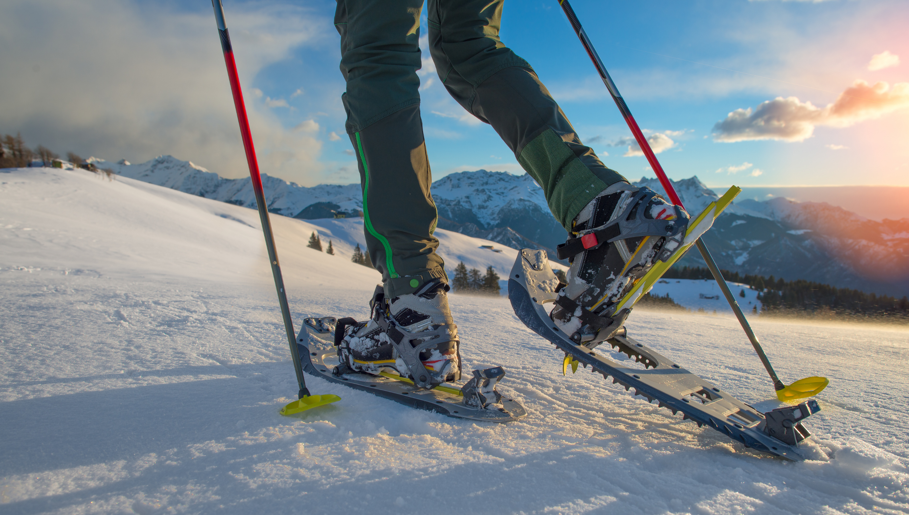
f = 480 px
The dark green pant leg at (398, 202) — depth? Reply in plain English.
The z-distance from the camera to the dark green pant leg at (398, 202) is 79.8 cm.
Distance of the snowshoe binding strap at (629, 227) from the lens? Reply in plain English.
The distance from the camera to the snowshoe binding strap at (629, 227) is 74.2 cm.
